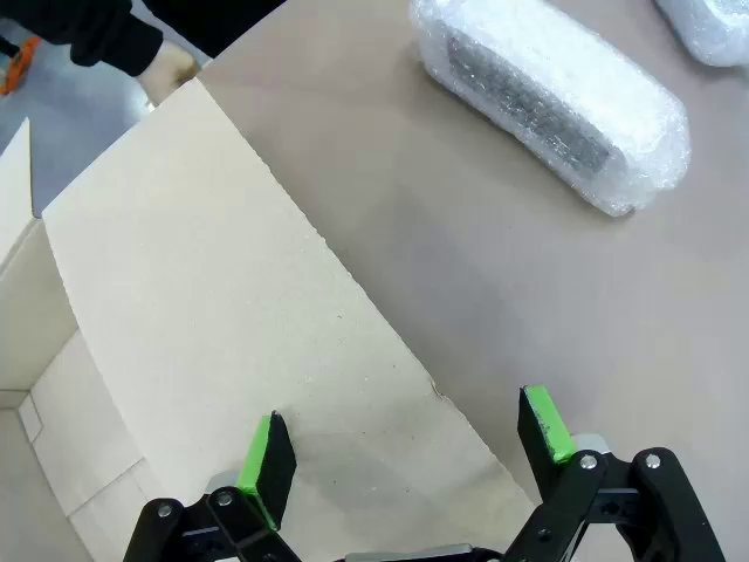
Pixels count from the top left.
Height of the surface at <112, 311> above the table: 10.9 cm
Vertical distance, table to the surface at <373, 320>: 11.4 cm
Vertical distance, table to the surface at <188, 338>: 11.1 cm
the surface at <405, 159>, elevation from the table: 0.0 cm
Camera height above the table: 24.9 cm
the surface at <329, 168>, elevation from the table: 0.0 cm
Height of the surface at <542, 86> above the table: 7.3 cm
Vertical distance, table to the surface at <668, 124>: 7.7 cm
